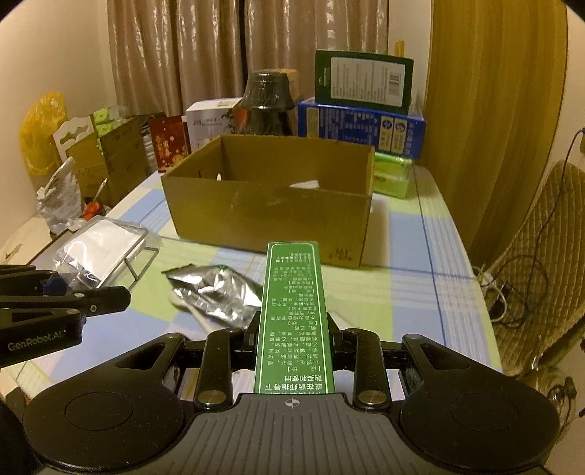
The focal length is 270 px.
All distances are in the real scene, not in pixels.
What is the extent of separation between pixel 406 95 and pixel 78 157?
1398mm

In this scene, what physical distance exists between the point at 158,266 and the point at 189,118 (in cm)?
40.6

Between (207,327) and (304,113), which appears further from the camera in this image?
(304,113)

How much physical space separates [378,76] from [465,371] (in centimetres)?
56.6

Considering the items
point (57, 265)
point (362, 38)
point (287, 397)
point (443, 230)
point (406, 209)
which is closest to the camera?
point (287, 397)

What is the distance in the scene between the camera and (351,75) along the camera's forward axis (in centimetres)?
47.0

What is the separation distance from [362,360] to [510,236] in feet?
3.647

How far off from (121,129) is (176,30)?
2.528 ft

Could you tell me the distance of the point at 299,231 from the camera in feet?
1.333

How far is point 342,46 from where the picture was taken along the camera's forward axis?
44.95 inches

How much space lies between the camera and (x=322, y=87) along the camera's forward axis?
50.7 cm

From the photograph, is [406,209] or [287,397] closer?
[287,397]

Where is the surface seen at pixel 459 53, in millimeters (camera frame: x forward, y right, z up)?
(491, 457, 540)

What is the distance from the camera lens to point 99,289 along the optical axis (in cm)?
15.0

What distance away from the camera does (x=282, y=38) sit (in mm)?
1197

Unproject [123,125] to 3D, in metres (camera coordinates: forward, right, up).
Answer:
(1.118, -0.883, 0.658)

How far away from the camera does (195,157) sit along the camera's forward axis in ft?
1.600

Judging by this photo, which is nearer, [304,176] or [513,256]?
[304,176]

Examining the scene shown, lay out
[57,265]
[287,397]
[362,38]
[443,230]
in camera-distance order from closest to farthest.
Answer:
[287,397] → [57,265] → [443,230] → [362,38]

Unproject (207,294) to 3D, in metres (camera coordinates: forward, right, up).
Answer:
(0.351, -0.113, -0.057)

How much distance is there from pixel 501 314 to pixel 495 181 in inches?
17.00

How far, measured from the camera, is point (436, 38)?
19.10 inches

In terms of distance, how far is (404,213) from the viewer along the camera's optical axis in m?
0.544
